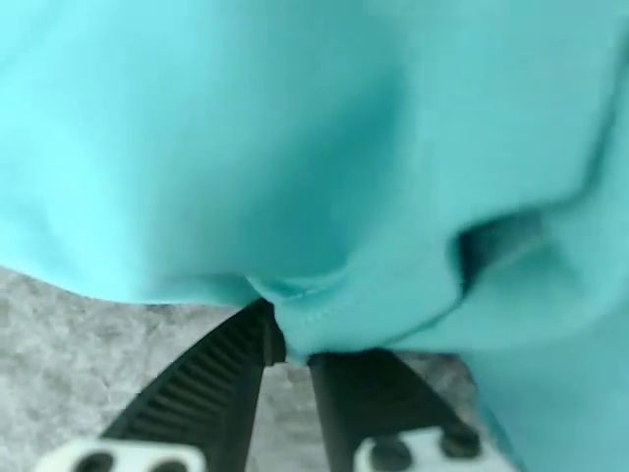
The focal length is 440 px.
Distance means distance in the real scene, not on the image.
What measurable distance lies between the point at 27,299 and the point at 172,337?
0.042 m

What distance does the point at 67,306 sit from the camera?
0.126m

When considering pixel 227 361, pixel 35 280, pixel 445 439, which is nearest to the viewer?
pixel 445 439

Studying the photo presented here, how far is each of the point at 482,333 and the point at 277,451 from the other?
7.3cm

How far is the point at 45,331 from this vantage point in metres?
0.128

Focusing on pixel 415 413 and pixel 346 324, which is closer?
pixel 415 413

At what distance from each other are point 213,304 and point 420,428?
0.206 feet

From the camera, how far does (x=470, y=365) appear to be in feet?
0.408

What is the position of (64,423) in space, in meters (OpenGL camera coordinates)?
(-0.076, -0.057, -0.135)

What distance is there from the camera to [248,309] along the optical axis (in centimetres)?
12.0

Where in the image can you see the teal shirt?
[294,147]

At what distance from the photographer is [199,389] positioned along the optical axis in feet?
0.303

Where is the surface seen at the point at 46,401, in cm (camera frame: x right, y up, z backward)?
(-8.0, -4.9, -13.3)

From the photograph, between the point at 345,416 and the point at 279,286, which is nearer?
the point at 345,416

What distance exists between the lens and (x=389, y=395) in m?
0.092

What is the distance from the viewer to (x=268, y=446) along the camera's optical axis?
0.138 metres

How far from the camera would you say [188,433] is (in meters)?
0.081
